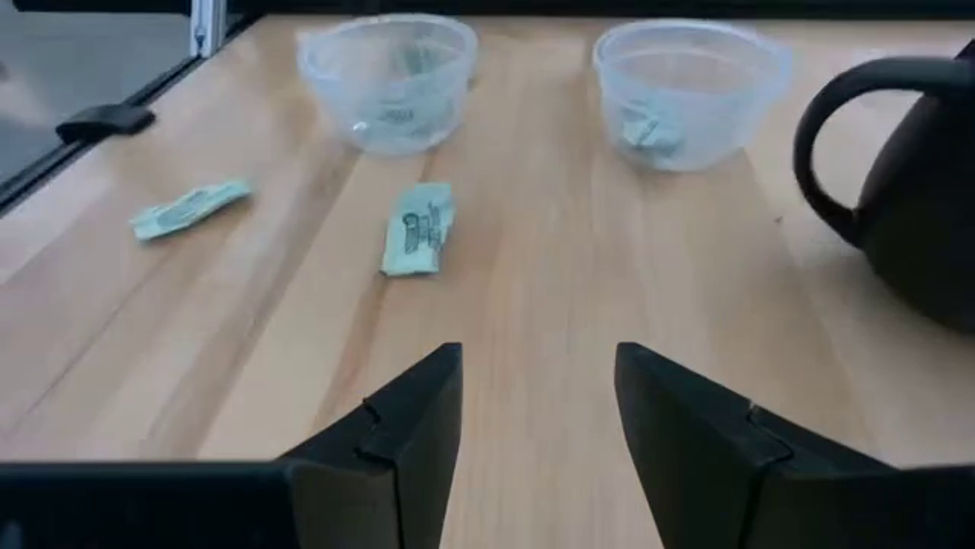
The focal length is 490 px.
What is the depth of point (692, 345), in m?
0.20
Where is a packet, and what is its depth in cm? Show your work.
Location: (419, 229)
Edge pixels: (387, 224), (449, 234)
Apparent span = √((449 − 387)² + (234 − 224)²) = 63 px
Physical span ≈ 3.3 cm
Depth = focal length × physical span ÷ apparent span = 490 × 3.3 ÷ 63 = 25.7 cm
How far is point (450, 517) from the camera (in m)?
0.15
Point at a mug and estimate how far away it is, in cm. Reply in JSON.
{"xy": [914, 183], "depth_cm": 17.7}
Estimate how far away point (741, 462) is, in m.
0.06
